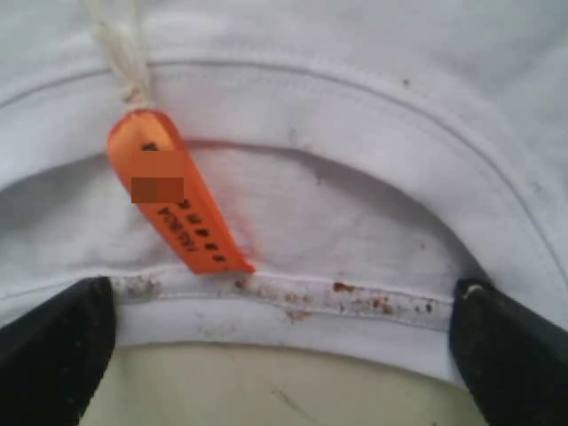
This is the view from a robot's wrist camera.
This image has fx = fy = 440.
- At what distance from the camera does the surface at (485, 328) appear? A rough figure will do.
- About 0.10 metres.
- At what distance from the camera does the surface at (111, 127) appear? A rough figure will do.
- About 0.09 metres.
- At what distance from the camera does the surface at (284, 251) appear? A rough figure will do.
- About 0.10 metres.
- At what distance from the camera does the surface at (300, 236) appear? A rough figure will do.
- About 0.10 metres.
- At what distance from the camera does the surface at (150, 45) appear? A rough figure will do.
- About 0.08 metres.
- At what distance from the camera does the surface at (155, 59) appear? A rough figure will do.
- About 0.08 metres.
